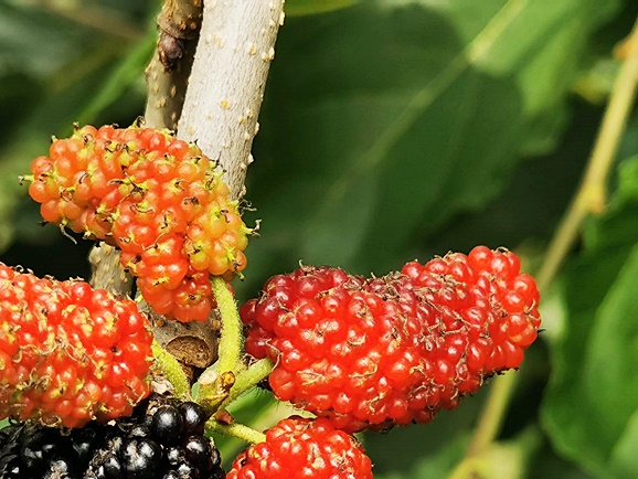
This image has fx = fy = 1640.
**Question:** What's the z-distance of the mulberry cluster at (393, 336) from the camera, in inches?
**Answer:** ~5.3 in

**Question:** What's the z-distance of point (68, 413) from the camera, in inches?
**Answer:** ~5.1 in

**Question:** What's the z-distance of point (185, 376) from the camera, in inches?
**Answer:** ~5.5 in

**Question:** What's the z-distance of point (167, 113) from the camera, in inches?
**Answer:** ~5.8 in

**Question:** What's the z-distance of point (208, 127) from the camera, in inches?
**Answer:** ~5.5 in

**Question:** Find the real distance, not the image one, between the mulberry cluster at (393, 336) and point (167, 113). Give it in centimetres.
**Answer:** ~3.1 cm

